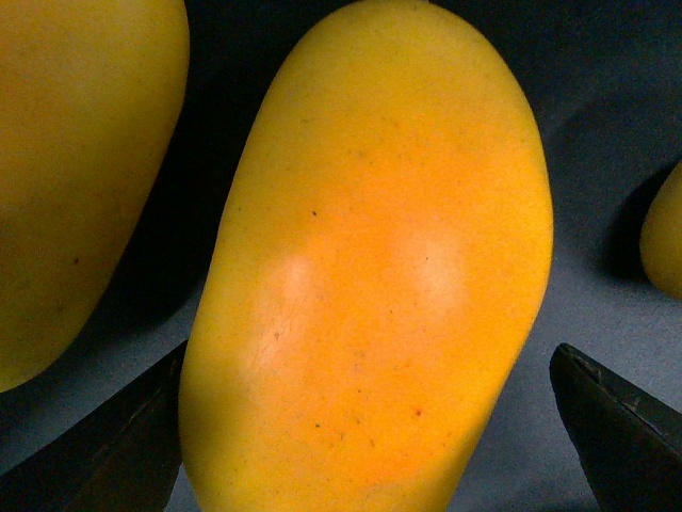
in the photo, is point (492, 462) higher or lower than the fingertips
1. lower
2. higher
1. lower
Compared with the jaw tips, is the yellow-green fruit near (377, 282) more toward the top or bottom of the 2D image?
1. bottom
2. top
2. top
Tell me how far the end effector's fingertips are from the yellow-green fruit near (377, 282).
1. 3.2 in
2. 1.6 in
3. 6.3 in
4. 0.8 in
2. 1.6 in
